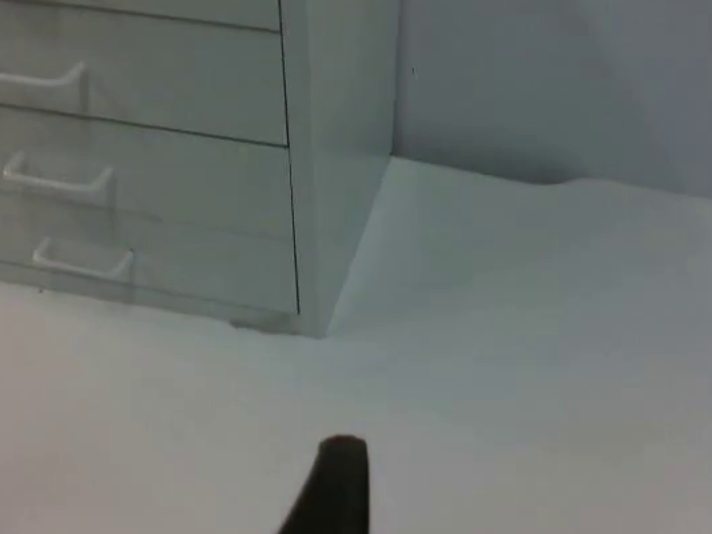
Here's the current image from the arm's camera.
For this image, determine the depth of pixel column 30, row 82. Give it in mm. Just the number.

486

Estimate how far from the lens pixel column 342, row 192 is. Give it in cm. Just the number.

58.9

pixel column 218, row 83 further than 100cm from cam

no

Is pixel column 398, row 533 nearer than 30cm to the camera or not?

no

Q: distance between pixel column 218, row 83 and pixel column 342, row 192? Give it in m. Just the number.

0.151

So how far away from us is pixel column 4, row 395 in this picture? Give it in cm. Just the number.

56.4

